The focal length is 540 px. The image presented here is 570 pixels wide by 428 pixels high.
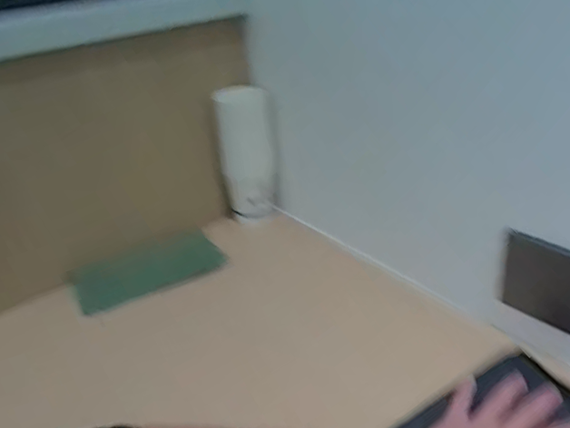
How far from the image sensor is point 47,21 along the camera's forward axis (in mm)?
554

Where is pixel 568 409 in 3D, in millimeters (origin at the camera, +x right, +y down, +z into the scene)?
(244, 169, 462)

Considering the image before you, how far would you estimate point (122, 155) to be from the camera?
2.536ft

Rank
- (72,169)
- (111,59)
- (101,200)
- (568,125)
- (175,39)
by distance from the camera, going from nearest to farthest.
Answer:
1. (111,59)
2. (175,39)
3. (72,169)
4. (101,200)
5. (568,125)

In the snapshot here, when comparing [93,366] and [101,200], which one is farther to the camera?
[101,200]

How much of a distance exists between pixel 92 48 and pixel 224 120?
0.704 ft

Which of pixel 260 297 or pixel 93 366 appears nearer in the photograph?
pixel 93 366

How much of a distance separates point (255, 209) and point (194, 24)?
0.265m

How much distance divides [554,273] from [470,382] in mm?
125

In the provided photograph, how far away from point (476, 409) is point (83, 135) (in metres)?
0.552

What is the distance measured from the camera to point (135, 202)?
888 millimetres

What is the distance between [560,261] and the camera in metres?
0.479

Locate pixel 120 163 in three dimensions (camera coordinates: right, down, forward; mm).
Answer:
(-242, -74, 786)

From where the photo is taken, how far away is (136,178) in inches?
32.96

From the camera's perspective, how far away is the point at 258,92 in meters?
0.757

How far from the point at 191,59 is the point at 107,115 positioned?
0.432 feet

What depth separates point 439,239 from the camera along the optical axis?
1.210 meters

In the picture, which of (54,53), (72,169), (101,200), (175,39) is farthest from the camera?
(101,200)

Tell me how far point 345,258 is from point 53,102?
432 mm

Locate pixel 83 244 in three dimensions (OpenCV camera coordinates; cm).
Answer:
(-34.4, 5.2, 91.3)

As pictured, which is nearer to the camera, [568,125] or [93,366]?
[93,366]

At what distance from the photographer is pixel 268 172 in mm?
792

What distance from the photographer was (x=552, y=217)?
1269 mm
